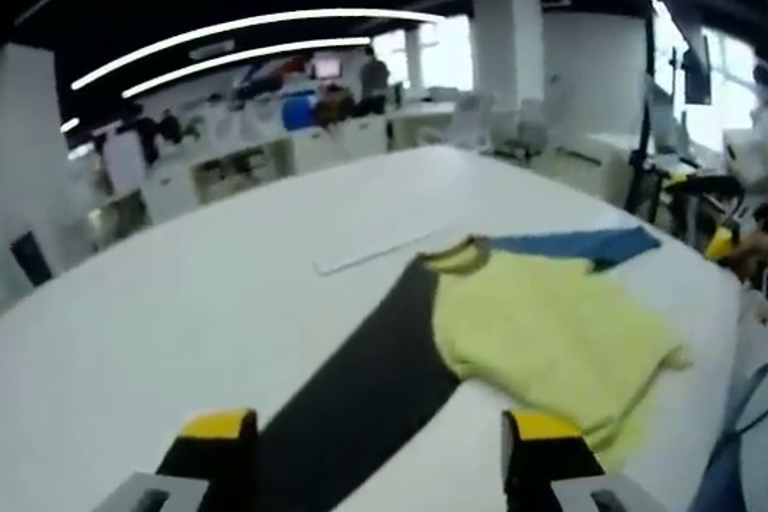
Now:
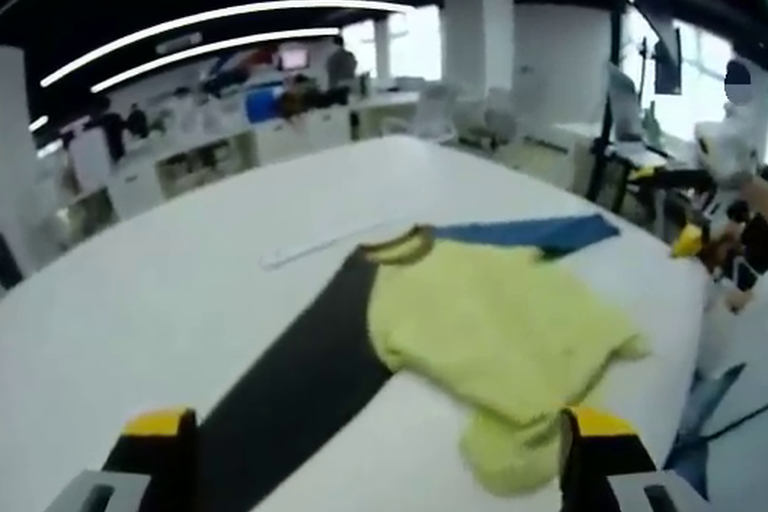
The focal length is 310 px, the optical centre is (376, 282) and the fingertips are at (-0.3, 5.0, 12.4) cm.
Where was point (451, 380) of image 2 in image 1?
[518, 388]
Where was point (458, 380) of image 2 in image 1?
[525, 388]
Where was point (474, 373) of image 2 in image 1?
[539, 381]
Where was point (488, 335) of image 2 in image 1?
[549, 345]
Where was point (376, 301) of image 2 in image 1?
[439, 310]
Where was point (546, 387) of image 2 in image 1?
[606, 395]
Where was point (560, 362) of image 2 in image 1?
[615, 371]
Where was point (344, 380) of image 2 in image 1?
[412, 387]
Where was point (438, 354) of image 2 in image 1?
[504, 362]
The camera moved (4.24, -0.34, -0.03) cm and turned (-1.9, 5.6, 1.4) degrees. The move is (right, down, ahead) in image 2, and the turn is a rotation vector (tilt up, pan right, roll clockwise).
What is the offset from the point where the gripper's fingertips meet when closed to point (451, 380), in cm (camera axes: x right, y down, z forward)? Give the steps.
In image 1: (518, 388)
Lens distortion: too large to triangulate
Depth ≈ 28.6 cm
Right of the camera ≈ 7.4 cm
Down from the camera ≈ 9.5 cm
Offset = (right, down, depth) − fingertips = (7.4, 9.5, 28.6) − (-0.3, 5.0, 12.4) = (7.7, 4.5, 16.2) cm
Between the fingers? no
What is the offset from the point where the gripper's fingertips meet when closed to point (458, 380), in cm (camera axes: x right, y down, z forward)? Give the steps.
In image 1: (525, 388)
Lens distortion: too large to triangulate
Depth ≈ 28.5 cm
Right of the camera ≈ 8.1 cm
Down from the camera ≈ 9.6 cm
Offset = (right, down, depth) − fingertips = (8.1, 9.6, 28.5) − (-0.3, 5.0, 12.4) = (8.4, 4.6, 16.1) cm
Between the fingers? no
